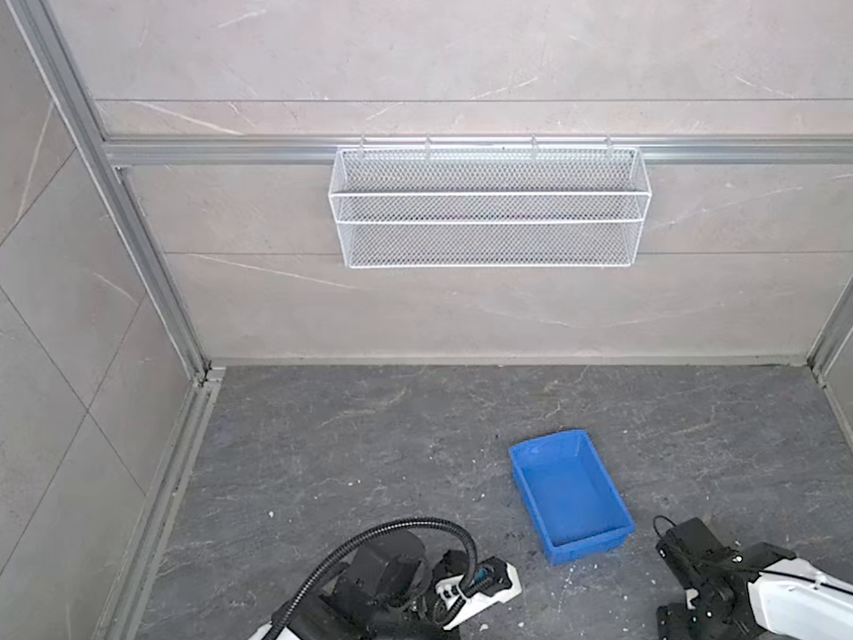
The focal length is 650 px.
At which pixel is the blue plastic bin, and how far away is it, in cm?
(576, 507), 104.1 cm
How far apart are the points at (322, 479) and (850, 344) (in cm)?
98.5
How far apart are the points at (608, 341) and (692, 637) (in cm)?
60.7
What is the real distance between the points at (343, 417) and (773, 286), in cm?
79.5
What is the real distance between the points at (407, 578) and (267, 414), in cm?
61.7
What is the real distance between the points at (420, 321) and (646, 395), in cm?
43.4
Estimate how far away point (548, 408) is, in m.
1.165
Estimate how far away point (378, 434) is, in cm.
112.8
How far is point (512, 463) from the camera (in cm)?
102.2
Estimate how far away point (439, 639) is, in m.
0.703
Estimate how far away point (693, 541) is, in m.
0.740
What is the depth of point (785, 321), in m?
1.211
